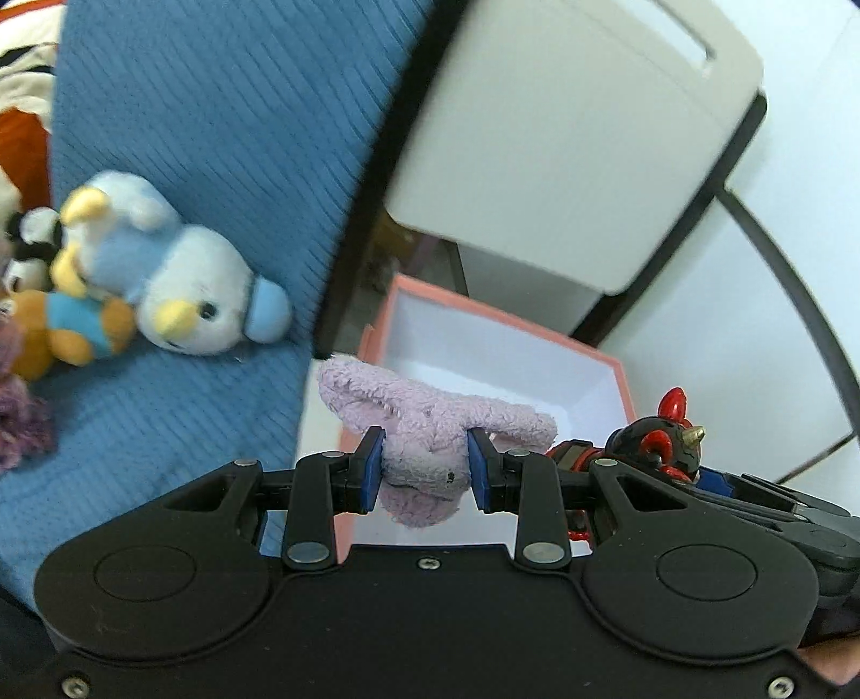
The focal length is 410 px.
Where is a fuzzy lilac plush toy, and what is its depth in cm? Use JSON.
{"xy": [425, 421], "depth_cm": 14.3}
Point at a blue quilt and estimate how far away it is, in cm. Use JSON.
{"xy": [249, 110], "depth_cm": 27.0}
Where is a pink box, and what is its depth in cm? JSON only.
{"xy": [449, 341], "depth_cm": 48.4}
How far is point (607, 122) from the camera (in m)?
0.321
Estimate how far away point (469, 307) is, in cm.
45.5
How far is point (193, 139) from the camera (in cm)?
28.0
